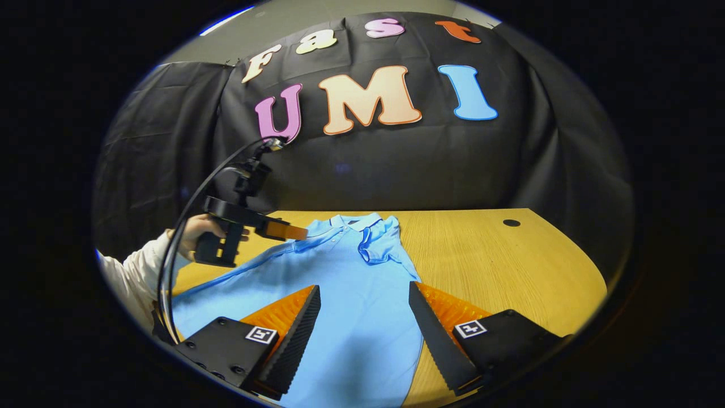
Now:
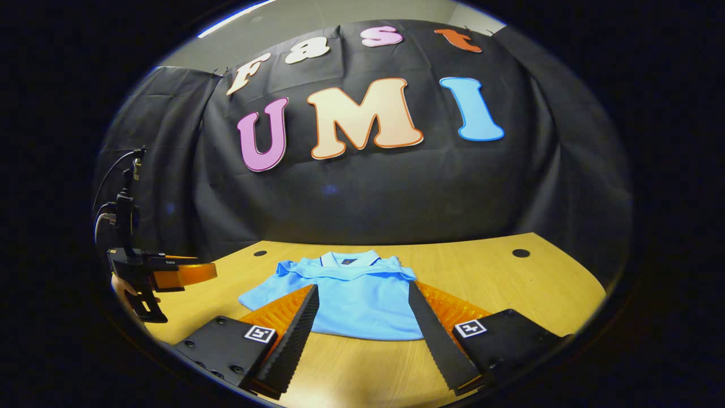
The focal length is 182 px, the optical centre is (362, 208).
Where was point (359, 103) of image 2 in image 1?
[365, 87]
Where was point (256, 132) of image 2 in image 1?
[273, 113]
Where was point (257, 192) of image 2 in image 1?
[274, 166]
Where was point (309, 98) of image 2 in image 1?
[320, 84]
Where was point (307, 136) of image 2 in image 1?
[319, 117]
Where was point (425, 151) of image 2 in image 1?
[423, 127]
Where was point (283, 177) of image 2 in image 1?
[298, 151]
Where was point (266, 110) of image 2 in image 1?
[282, 94]
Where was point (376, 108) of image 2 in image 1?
[380, 91]
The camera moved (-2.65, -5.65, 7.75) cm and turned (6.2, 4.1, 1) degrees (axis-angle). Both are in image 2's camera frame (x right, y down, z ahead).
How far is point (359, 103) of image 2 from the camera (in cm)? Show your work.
In image 1: (365, 87)
Lens distortion: too large to triangulate
Estimated depth ≈ 50.5 cm
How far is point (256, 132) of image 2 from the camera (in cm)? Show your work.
In image 1: (273, 113)
Lens distortion: too large to triangulate
Estimated depth ≈ 57.6 cm
